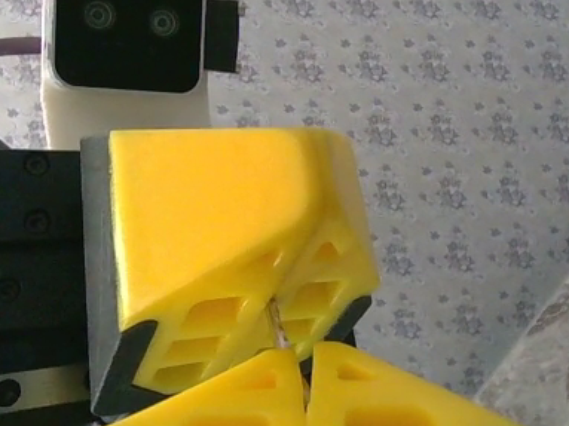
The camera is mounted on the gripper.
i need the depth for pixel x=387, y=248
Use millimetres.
767 mm
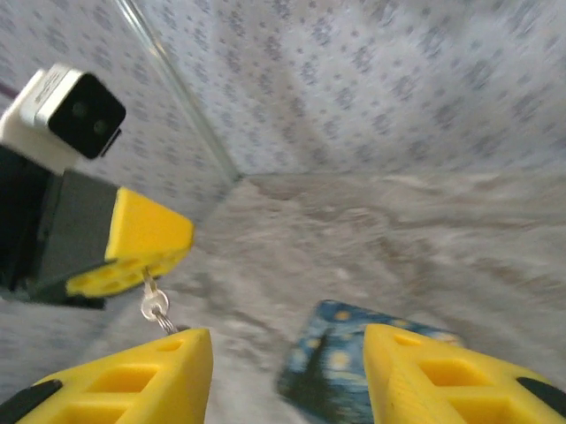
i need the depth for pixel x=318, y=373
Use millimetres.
365 mm
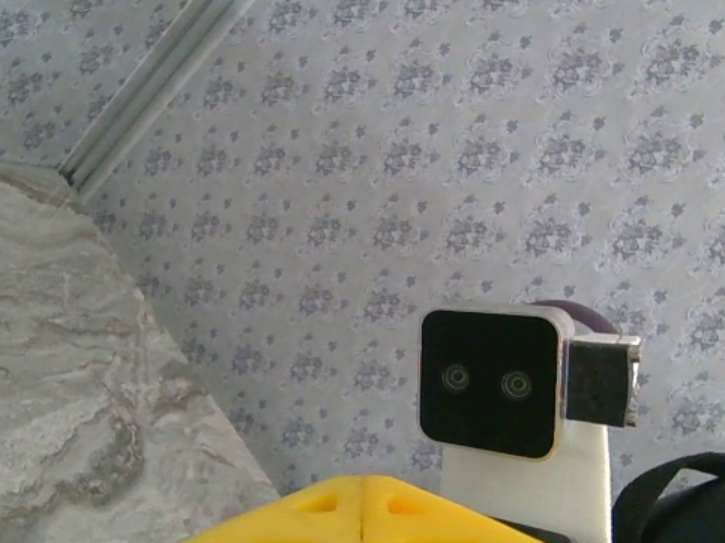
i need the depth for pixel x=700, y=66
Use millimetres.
584 mm
